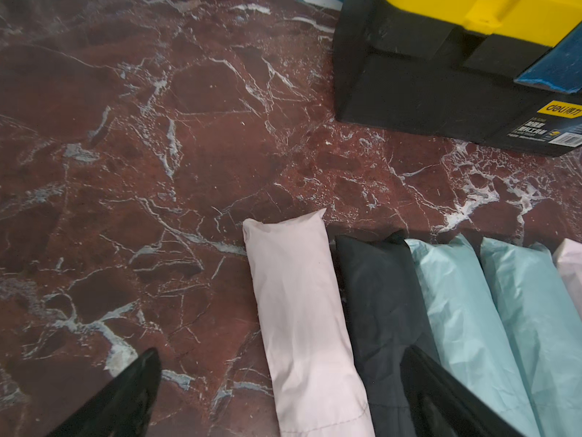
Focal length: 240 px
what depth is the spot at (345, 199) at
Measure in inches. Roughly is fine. It's about 11 inches away.
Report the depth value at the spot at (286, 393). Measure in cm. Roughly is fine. Roughly 17 centimeters from the viewpoint.
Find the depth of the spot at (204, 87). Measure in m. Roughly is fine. Its depth is about 0.28 meters.
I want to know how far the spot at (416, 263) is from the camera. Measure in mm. The depth is 236 millimeters.
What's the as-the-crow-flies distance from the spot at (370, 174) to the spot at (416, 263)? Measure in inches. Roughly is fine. Estimated: 4 inches.
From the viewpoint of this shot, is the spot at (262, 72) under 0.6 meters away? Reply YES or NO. YES
